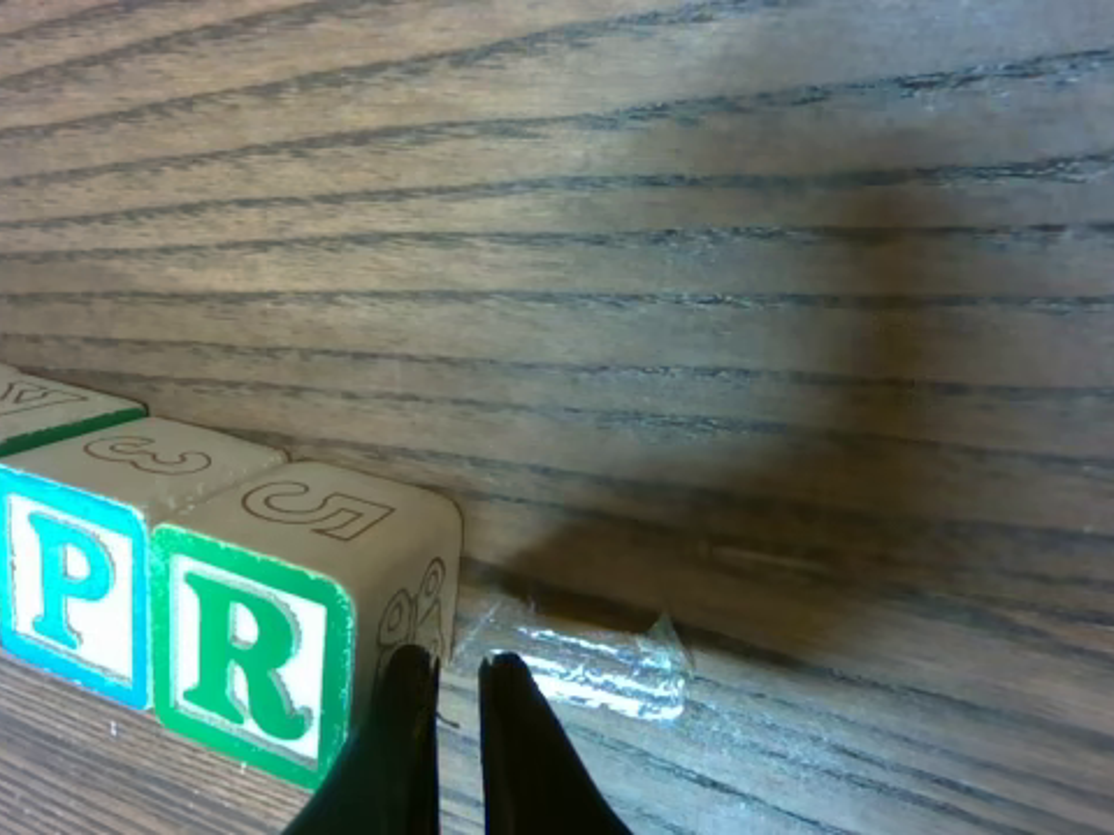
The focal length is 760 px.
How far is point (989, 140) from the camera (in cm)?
7.7
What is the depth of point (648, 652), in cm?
10.3
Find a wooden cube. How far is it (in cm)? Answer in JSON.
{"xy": [307, 564], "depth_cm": 8.6}
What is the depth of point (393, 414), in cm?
11.1
